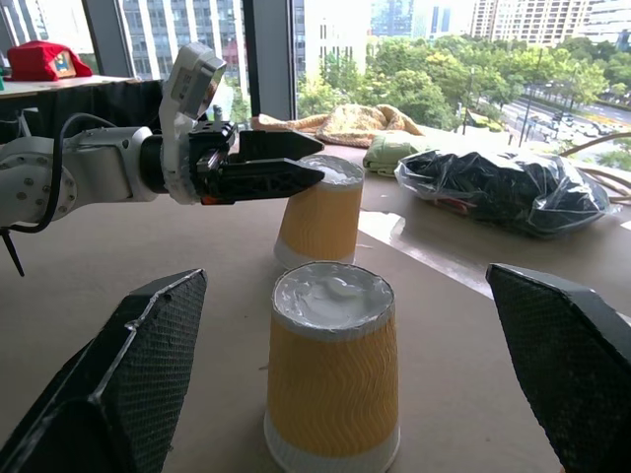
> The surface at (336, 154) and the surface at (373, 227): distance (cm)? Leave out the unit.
27.1
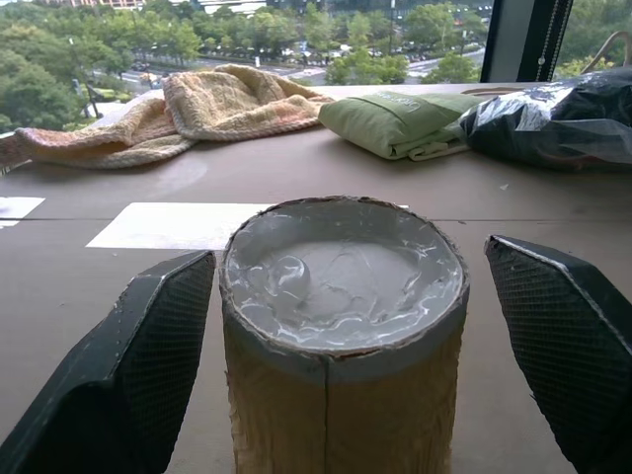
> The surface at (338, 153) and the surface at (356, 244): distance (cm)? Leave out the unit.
26.2
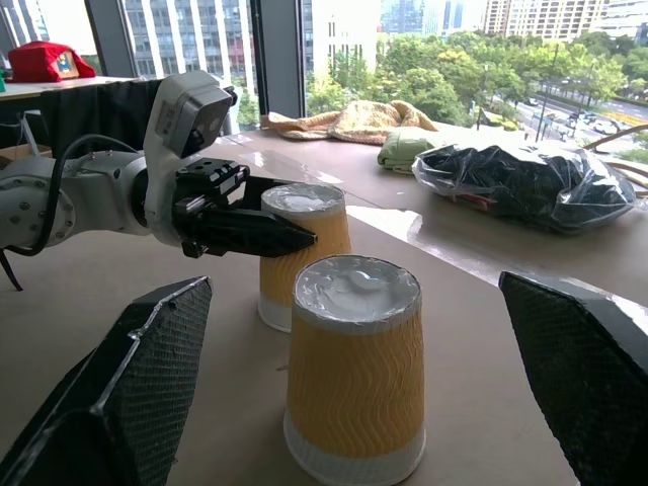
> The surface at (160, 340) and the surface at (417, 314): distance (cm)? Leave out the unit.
11.7
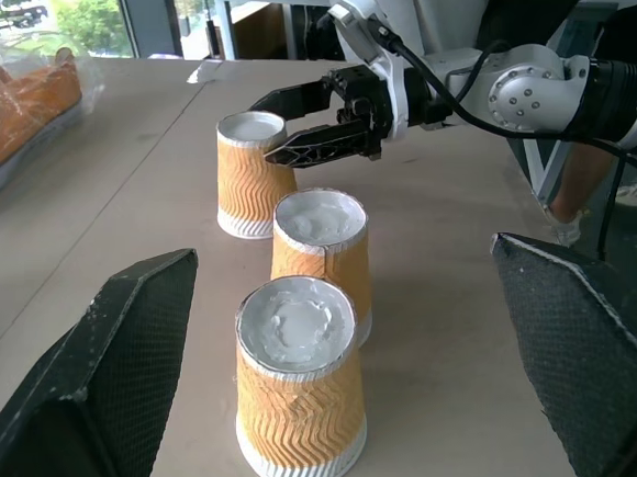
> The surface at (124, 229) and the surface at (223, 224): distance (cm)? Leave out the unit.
8.7
